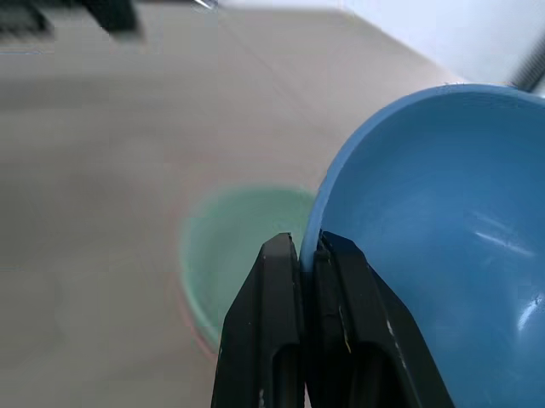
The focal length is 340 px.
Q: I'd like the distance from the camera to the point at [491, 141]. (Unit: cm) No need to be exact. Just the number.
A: 12
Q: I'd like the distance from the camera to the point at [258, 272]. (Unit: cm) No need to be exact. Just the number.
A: 7
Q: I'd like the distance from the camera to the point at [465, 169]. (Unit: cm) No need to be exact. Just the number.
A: 13
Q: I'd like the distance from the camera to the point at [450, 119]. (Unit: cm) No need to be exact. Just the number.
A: 11
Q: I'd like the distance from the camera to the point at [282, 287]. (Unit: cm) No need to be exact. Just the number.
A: 7
